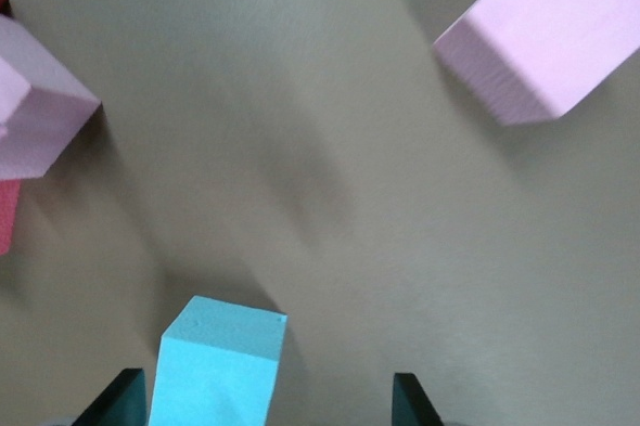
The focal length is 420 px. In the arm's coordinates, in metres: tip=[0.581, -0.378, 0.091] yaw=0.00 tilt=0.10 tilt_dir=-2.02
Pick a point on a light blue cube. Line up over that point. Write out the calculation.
Light blue cube: pixel (219, 356)
Where the gripper would land: (286, 310)
Offset right in the picture ≈ -0.029 m
Offset up in the picture ≈ -0.003 m
Picture right, in the arm's axes = (cos(yaw), sin(yaw)) = (cos(0.00), sin(0.00)) = (1.000, 0.000)
Picture up, in the arm's axes = (-sin(yaw), cos(yaw)) = (0.000, 1.000)
Move = offset right · picture right + offset up · picture up = -0.029 · (1.000, 0.000) + (-0.003) · (0.000, 1.000) = (-0.029, -0.003) m
Target = tip + move = (0.581, -0.378) + (-0.029, -0.003) = (0.552, -0.381) m
Distance to move = √((-0.029)² + (-0.003)²) = 0.029 m
Lined up before the move (within 0.02 m)? 0.029 ≥ 0.02, so no
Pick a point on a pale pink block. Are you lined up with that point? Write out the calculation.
Pale pink block: pixel (16, 106)
Where the gripper would land: (286, 310)
Offset right in the picture ≈ -0.115 m
Offset up in the picture ≈ 0.116 m
Picture right, in the arm's axes = (cos(yaw), sin(yaw)) = (cos(0.00), sin(0.00)) = (1.000, 0.000)
Picture up, in the arm's axes = (-sin(yaw), cos(yaw)) = (0.000, 1.000)
Move = offset right · picture right + offset up · picture up = -0.115 · (1.000, 0.000) + 0.116 · (0.000, 1.000) = (-0.115, 0.116) m
Target = tip + move = (0.581, -0.378) + (-0.115, 0.116) = (0.466, -0.262) m
Distance to move = √((-0.115)² + 0.116²) = 0.163 m
Lined up (within 0.02 m)? 0.163 ≥ 0.02, so no
